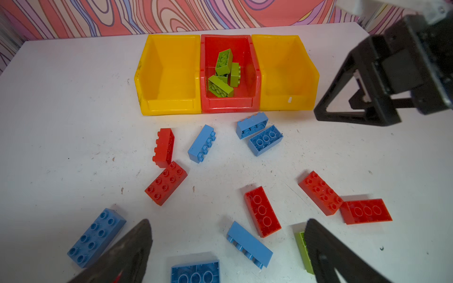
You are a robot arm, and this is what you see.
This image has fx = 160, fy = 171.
are the fingers sitting to the left of the blue brick at <85, 251>? True or false?
Answer: False.
Moving the blue brick at <85, 251> toward the yellow bin at <167, 74>: up or down, as seen in the picture?
Answer: Up.
Moving the red lego at <266, 223> toward the blue brick at <85, 251>: is that a move to the left or to the right in this view?
Answer: Left.
in the photo, which way should the gripper shift sideways to get out of the way of the yellow bin at <167, 74>?
Answer: Right.
